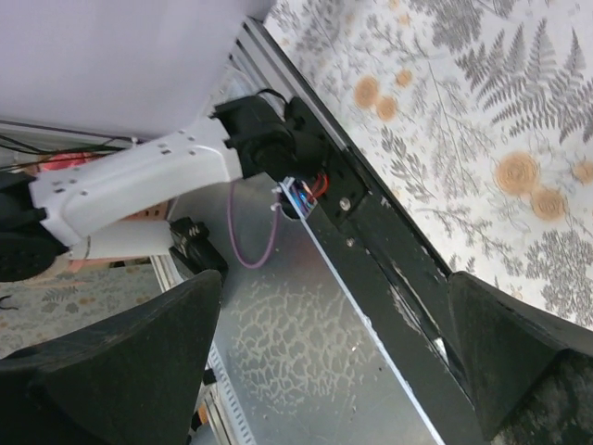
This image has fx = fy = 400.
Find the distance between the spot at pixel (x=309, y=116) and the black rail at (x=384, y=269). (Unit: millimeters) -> 241 millimeters.
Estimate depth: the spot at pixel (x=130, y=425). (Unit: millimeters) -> 88 millimeters.
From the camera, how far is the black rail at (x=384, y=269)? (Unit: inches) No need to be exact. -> 19 inches.
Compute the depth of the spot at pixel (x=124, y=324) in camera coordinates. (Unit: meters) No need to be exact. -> 0.09 meters.
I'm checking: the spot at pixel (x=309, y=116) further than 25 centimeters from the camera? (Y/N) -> Y.
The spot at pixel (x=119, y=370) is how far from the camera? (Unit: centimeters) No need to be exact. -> 8 centimeters.
